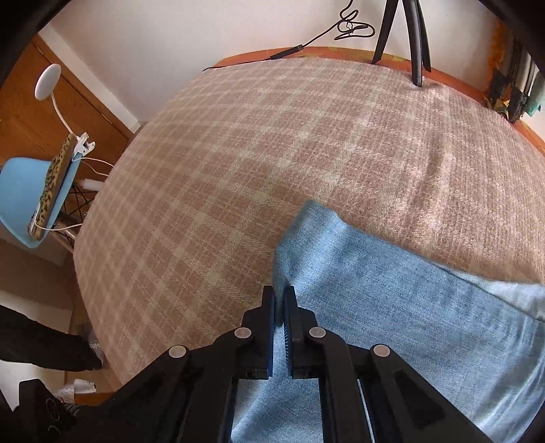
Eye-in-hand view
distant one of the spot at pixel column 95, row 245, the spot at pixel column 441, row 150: The spot at pixel column 95, row 245.
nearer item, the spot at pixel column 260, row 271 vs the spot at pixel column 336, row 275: The spot at pixel column 336, row 275.
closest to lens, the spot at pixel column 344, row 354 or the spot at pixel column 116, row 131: The spot at pixel column 344, row 354.
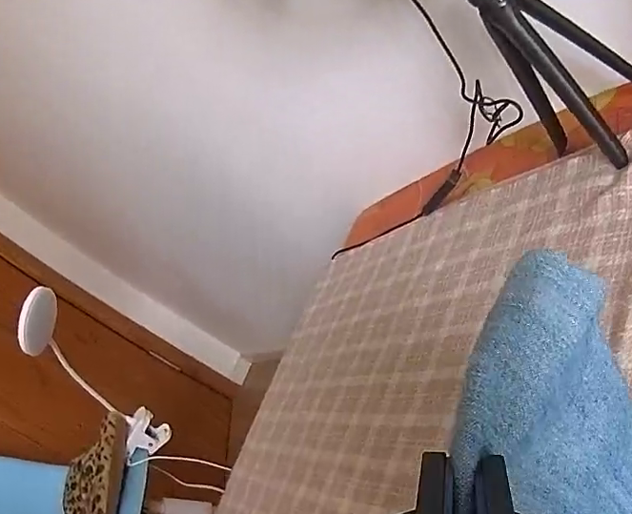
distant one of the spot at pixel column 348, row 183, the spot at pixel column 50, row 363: The spot at pixel column 50, row 363.
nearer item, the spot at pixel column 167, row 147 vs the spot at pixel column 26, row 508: The spot at pixel column 167, row 147.
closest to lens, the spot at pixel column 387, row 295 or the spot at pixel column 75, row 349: The spot at pixel column 387, row 295.
